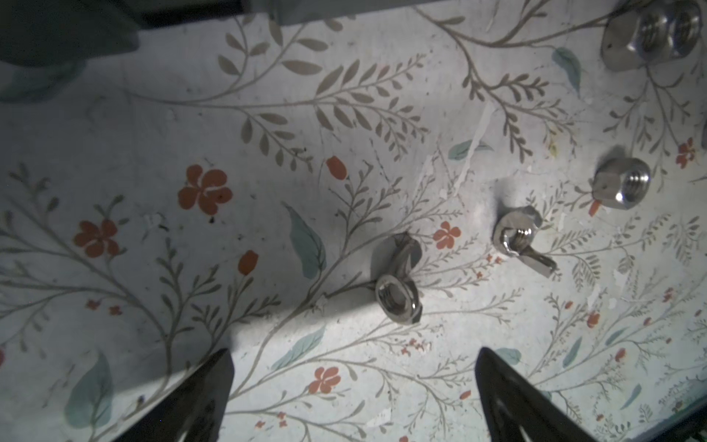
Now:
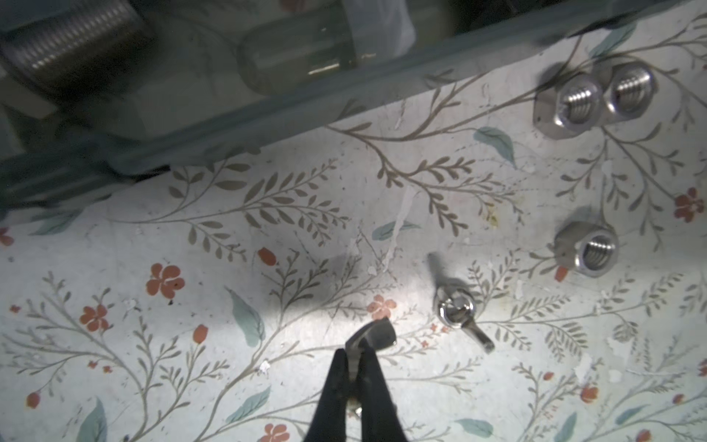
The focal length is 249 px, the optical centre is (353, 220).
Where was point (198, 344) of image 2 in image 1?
[244, 275]
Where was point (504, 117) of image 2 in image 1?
[578, 40]
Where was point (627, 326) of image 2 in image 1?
[628, 259]
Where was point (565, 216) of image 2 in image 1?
[606, 152]
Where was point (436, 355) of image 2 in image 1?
[487, 287]
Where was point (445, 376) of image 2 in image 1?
[491, 308]
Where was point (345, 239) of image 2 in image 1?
[422, 156]
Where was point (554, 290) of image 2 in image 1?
[586, 224]
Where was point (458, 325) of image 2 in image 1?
[516, 253]
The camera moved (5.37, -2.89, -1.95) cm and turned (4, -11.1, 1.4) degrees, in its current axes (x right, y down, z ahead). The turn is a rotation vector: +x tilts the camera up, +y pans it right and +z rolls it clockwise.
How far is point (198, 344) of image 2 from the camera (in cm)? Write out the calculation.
In image 1: (244, 275)
Lens distortion: small, but non-square pixels can throw off triangulation
Depth by eye ≈ 12.3 cm
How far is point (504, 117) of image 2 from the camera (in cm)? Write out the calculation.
In image 1: (578, 40)
Lens distortion: small, but non-square pixels can throw off triangulation
Depth by eye ≈ 12.0 cm
